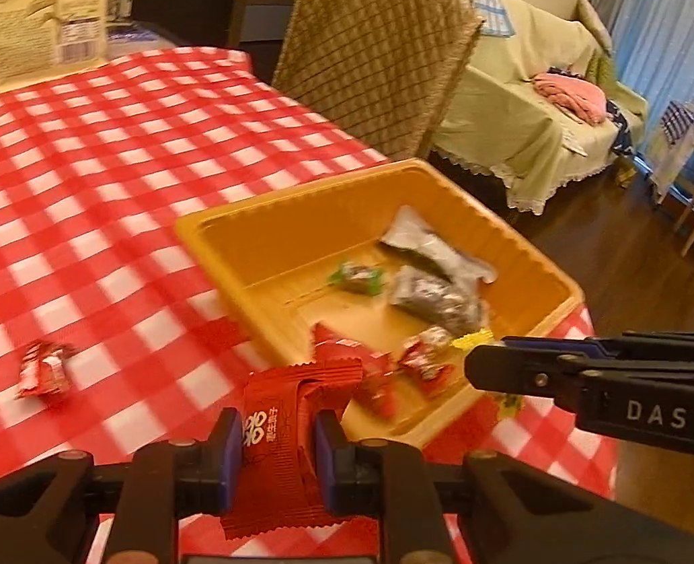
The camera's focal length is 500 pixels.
Range to the surface at (614, 229)?
[A] 564.9 cm [B] 270.1 cm [C] 1181.5 cm
B

I'm trying to tell which is farther from the camera, the surface at (590, 411) or the surface at (74, 495).
[A] the surface at (74, 495) [B] the surface at (590, 411)
B

What's the z-distance of the surface at (570, 380) from the camera?
[A] 7.6 cm [B] 24.9 cm [C] 11.3 cm [D] 16.8 cm
D

Guess how far the surface at (619, 410) is from the lens.
[A] 7.2 cm [B] 13.8 cm
B

camera to the surface at (191, 9) distance pls
[A] 70.7 cm [B] 107.0 cm
B

Estimate depth: the surface at (471, 93).
[A] 198.3 cm [B] 379.9 cm
A

